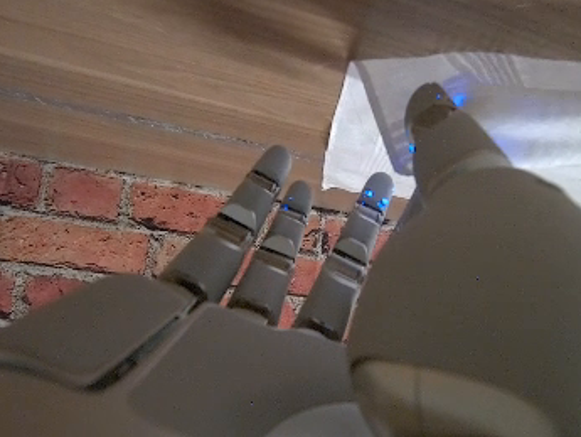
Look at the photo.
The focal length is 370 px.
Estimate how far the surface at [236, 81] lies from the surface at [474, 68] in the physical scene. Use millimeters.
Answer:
139
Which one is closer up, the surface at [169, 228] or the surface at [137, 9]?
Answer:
surface at [137, 9]
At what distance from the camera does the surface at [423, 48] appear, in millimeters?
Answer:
171
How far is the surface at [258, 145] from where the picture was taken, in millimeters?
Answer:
361
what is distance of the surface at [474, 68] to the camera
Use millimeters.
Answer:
165
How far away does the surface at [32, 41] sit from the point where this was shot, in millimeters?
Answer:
240
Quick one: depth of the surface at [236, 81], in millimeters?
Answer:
241
